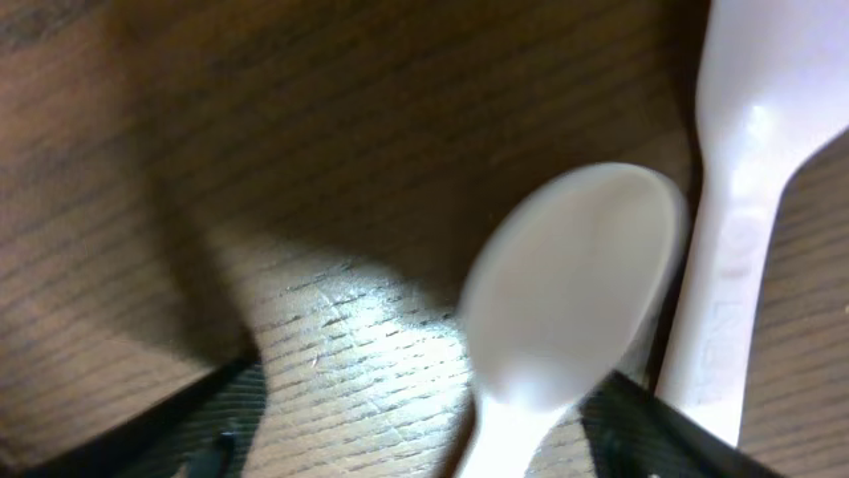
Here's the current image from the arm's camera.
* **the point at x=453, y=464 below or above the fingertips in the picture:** Below
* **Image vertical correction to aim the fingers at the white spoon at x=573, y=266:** Up
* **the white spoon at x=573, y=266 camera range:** 81 mm
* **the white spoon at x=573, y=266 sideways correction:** 29 mm right
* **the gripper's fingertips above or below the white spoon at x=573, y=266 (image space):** Below
